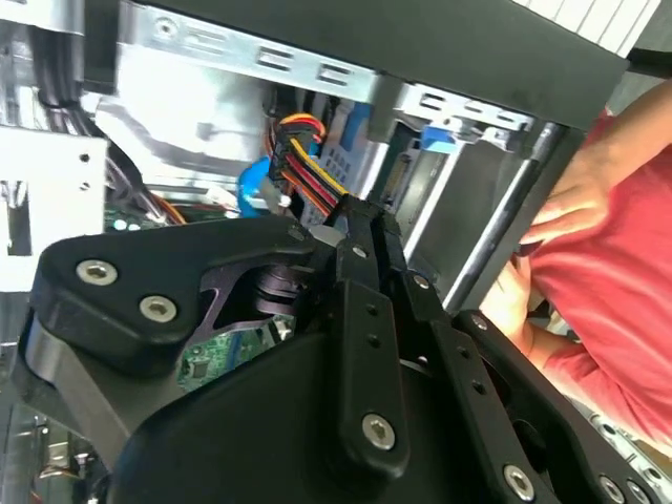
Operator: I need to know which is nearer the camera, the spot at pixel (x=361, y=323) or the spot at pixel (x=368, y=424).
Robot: the spot at pixel (x=368, y=424)
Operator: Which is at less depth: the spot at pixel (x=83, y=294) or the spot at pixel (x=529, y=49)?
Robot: the spot at pixel (x=83, y=294)
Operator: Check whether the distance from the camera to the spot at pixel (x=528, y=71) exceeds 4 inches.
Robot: yes
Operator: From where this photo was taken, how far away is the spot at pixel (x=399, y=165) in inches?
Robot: 8.0 inches
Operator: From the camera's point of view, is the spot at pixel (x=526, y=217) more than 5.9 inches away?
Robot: yes
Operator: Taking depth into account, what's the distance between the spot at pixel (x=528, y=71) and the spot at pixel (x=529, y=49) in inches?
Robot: 0.4 inches
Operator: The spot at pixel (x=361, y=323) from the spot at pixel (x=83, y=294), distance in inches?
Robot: 2.0 inches
